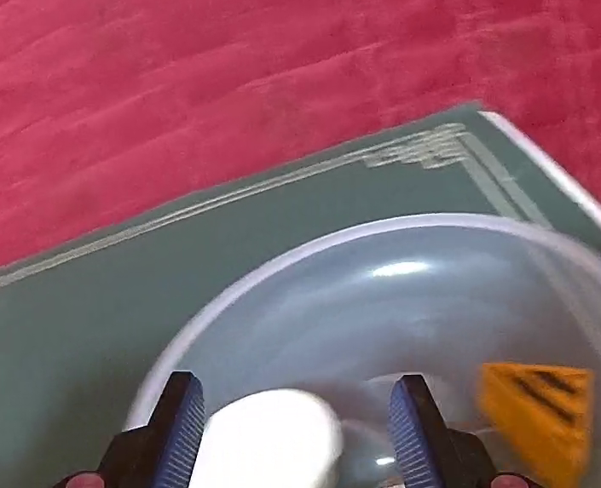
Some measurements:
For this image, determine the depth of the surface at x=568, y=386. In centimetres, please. ~16.5 cm
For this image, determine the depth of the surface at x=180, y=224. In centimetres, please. ~46.0 cm
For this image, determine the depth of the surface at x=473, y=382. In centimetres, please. ~21.7 cm
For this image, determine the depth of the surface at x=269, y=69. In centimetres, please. ~46.6 cm
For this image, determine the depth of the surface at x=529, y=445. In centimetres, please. ~16.7 cm
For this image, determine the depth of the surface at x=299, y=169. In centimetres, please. ~46.8 cm
